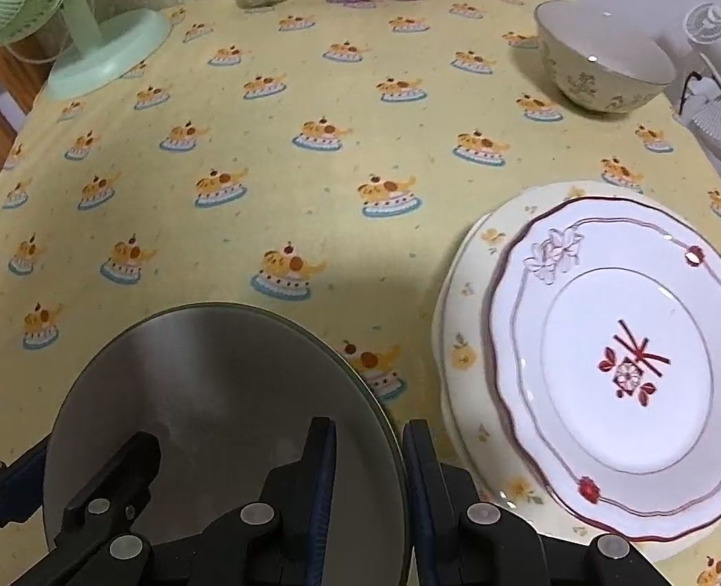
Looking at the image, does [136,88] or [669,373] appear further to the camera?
[136,88]

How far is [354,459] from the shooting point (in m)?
0.112

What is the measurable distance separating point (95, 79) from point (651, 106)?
0.578 metres

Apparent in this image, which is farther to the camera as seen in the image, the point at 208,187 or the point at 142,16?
the point at 142,16

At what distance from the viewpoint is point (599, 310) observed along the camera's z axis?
0.201 metres

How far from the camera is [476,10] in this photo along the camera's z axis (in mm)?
389

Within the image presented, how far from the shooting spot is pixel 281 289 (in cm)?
24.3

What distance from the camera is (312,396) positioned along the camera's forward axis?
0.124 m

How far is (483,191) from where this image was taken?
0.268m

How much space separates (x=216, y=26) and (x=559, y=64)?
1.166 feet

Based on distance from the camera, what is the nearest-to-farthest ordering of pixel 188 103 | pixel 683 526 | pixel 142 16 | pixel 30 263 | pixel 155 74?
pixel 683 526, pixel 30 263, pixel 188 103, pixel 155 74, pixel 142 16

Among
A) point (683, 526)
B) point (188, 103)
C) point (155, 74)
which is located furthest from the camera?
point (155, 74)

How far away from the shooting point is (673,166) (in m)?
0.285

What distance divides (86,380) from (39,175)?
1.026ft

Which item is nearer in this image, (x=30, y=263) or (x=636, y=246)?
(x=636, y=246)

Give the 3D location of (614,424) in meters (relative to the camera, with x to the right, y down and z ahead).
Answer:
(0.124, 0.062, 0.174)

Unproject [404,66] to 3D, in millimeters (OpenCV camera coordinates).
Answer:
(37, -200, 335)

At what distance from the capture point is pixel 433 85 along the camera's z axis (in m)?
0.321

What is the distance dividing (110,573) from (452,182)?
0.892 ft

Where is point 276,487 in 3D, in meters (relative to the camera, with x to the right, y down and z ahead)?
(-0.019, 0.043, 0.086)

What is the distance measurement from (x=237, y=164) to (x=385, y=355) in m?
0.175

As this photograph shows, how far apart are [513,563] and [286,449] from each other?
0.092 m

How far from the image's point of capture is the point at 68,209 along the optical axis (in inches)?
11.22
